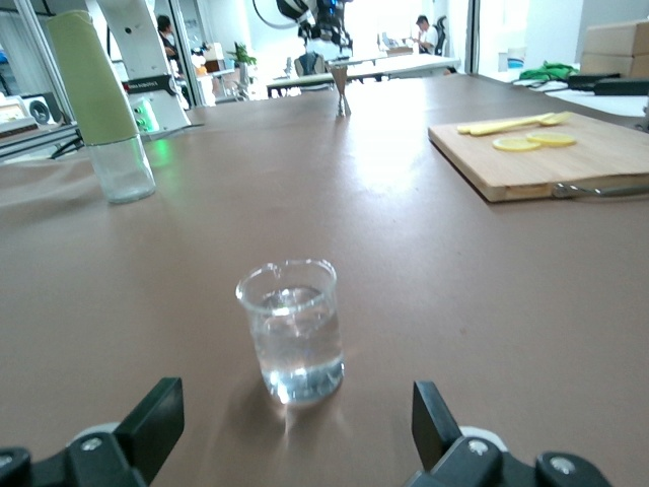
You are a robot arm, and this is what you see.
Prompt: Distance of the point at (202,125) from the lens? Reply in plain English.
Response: About 116 cm from the camera.

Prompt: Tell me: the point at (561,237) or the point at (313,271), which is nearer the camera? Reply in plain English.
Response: It looks like the point at (313,271) is nearer.

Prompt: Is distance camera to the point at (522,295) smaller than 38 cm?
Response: yes

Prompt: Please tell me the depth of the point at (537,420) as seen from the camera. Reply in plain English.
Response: About 17 cm.

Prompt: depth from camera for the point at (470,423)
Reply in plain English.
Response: The camera is 17 cm from the point at (470,423).

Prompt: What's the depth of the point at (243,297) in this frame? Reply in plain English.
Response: Approximately 19 cm.

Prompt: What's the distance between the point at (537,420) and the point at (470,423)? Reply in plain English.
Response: They're about 3 cm apart.

